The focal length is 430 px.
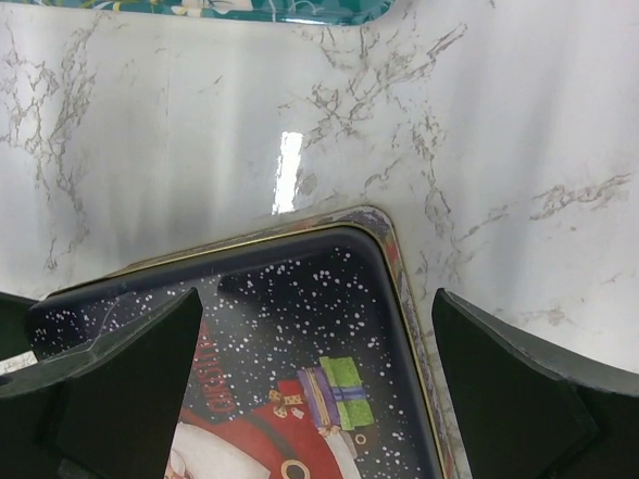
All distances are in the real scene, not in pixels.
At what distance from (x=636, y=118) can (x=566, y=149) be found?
0.027 metres

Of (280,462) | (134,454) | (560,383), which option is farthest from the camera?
(280,462)

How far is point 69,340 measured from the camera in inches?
7.31

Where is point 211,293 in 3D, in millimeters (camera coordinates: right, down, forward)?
(-41, 21, 163)

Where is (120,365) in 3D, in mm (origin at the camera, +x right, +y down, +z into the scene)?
(-43, 27, 90)

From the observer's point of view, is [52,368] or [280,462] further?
[280,462]

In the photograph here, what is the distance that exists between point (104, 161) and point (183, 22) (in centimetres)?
9.0

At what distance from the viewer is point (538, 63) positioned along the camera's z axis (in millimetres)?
174

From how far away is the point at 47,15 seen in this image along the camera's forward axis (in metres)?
0.233

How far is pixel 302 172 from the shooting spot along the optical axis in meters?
0.213

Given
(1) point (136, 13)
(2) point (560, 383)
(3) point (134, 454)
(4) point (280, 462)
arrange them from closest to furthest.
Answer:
(2) point (560, 383) < (3) point (134, 454) < (4) point (280, 462) < (1) point (136, 13)

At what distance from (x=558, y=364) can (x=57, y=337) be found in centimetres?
19.6

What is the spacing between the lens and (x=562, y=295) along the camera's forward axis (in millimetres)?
192

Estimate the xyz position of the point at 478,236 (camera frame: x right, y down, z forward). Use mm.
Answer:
(74, -2, 196)

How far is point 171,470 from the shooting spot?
192 mm

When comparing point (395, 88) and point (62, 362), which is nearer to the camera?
point (62, 362)

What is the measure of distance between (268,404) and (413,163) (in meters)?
0.123

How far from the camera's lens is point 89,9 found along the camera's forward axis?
22.5 cm

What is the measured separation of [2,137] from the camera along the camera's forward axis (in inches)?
10.26

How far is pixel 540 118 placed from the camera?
0.179 m

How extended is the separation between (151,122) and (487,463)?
218 millimetres

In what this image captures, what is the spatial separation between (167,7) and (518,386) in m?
0.208

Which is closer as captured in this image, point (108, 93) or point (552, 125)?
point (552, 125)
